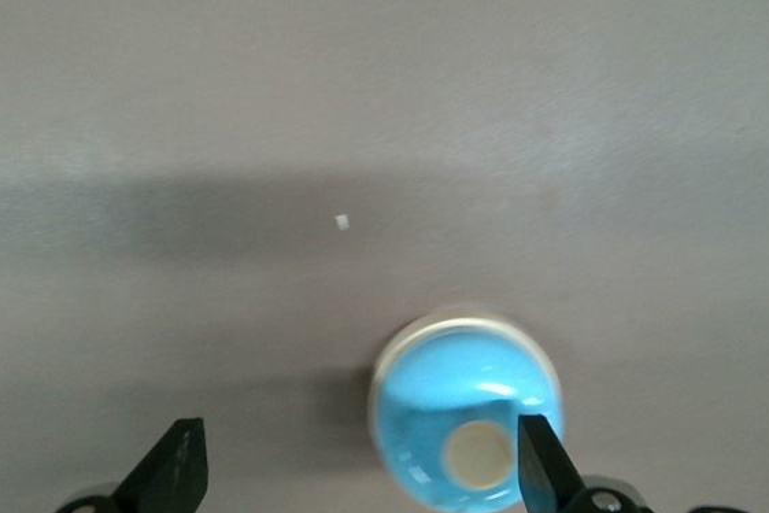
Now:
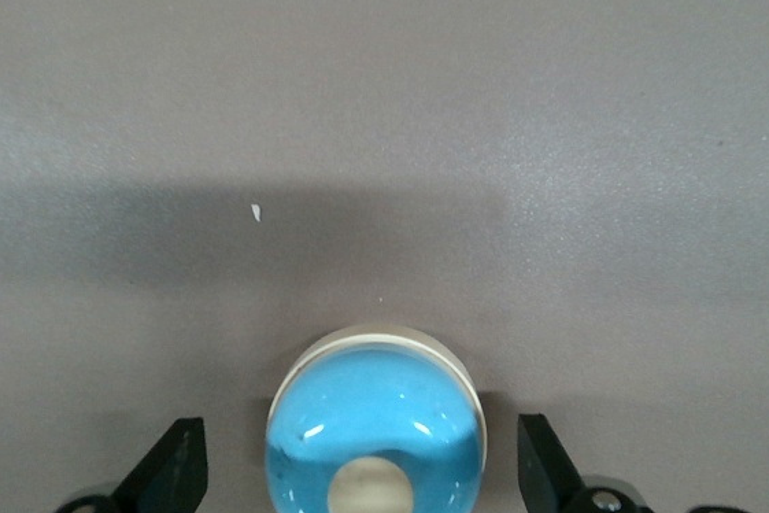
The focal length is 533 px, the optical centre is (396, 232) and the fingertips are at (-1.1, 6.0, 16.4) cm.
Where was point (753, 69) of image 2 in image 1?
[766, 61]
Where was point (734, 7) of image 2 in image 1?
[746, 10]
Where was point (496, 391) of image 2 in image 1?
[564, 357]
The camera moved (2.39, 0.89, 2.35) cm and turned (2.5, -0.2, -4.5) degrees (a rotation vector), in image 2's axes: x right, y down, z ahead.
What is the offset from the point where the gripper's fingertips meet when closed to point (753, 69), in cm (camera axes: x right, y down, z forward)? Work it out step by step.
In image 1: (766, 61)
Lens distortion: small
Corrected for the turn = (766, 61) rotated by (-2.5, 0.2, 4.5) degrees = (776, 115)
Shift in y = 115 - 69 = 46 px
Pixels from centre = 115 - 232 = -117 px
Depth = (focal length * move down - pixels from centre * move ahead) / shift = (533 * 0.89 - (-117) * 2.35) / 46 = (474.37 - (-274.95)) / 46 = 749.32 / 46 = 16.3 cm
Right of the camera ~ 11.1 cm
Down from the camera ~ -5.1 cm
Offset = (right, down, depth) - fingertips = (11.1, -5.1, 16.3) - (-1.1, 6.0, 16.4) = (12.2, -11.1, -0.1) cm
Between the fingers? no
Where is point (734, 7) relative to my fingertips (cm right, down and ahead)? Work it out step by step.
In image 1: (746, 10)
Lens distortion: small
Corrected for the turn = (746, 10) rotated by (-2.5, 0.2, 4.5) degrees = (758, 64)
Shift in y = 64 - 7 = 57 px
Pixels from centre = 64 - 232 = -168 px
Depth = (focal length * move down - pixels from centre * move ahead) / shift = (533 * 0.89 - (-168) * 2.35) / 57 = (474.37 - (-394.8)) / 57 = 869.17 / 57 = 15.2 cm
Right of the camera ~ 9.8 cm
Down from the camera ~ -6.5 cm
Offset = (right, down, depth) - fingertips = (9.8, -6.5, 15.2) - (-1.1, 6.0, 16.4) = (10.9, -12.5, -1.2) cm
Between the fingers? no
